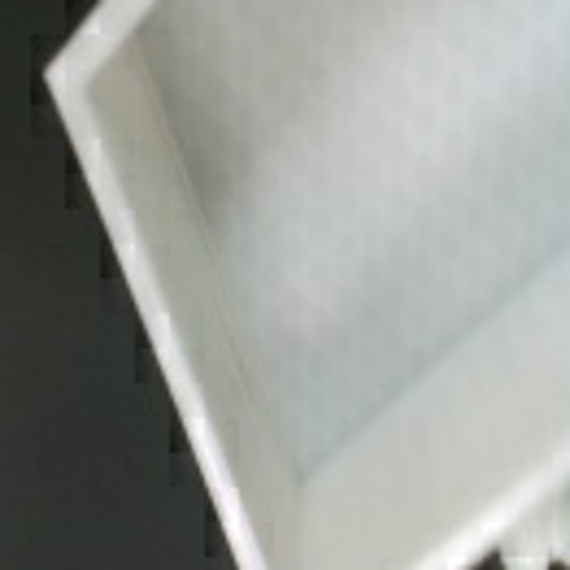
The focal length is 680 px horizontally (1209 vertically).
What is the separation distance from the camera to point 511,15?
15.4 cm

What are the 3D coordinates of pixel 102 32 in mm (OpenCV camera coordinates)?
(-32, -25, 117)

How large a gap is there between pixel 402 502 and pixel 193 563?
65mm

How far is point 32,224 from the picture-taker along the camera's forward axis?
170 mm

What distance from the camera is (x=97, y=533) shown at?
0.612 feet

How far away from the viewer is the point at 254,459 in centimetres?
14.9

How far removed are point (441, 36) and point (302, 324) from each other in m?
0.049

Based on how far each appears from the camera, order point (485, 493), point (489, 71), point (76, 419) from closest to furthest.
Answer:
point (485, 493), point (489, 71), point (76, 419)

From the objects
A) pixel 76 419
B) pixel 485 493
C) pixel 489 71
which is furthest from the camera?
pixel 76 419

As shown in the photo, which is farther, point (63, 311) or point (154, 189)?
point (63, 311)

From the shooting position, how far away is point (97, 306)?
0.173 metres

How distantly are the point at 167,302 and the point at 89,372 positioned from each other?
60 millimetres

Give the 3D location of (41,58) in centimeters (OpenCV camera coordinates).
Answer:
(-5.9, -3.1, 16.1)

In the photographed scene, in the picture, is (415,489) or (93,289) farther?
(93,289)

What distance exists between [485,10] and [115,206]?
0.085 meters

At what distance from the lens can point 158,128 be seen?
6.10 inches

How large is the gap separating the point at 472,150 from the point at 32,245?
0.353 ft

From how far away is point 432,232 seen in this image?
0.538 feet

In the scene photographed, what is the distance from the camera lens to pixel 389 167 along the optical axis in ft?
0.529

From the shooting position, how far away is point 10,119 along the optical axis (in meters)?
0.164

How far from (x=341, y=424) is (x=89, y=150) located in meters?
0.080

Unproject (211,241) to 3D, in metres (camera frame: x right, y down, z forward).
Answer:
(-0.018, -0.006, 0.165)

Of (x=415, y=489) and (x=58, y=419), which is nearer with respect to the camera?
(x=415, y=489)
